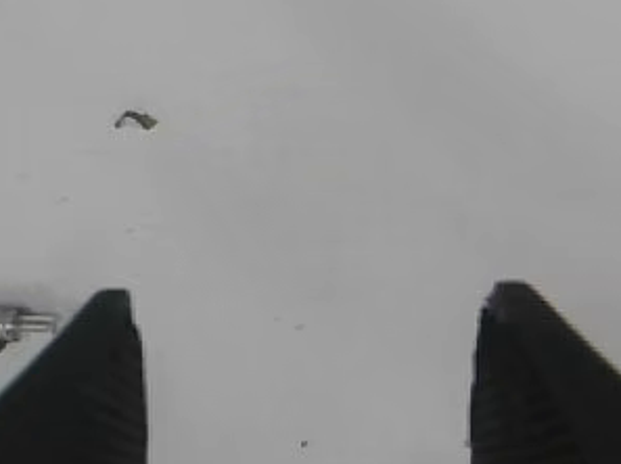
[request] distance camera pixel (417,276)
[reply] 346 mm
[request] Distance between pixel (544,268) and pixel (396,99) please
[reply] 75 mm
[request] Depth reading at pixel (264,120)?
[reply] 338 mm
